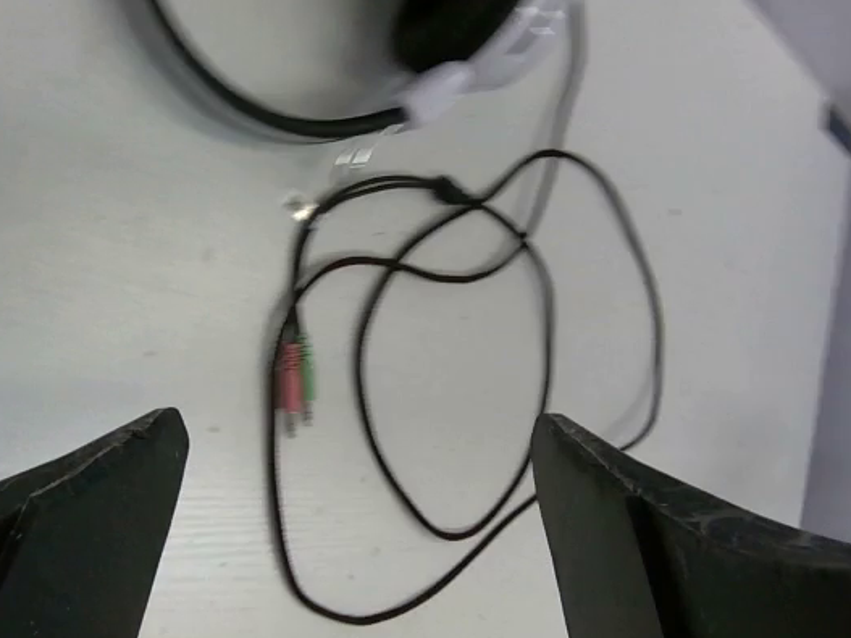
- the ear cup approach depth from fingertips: 224 mm
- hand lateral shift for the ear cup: right: 40 mm
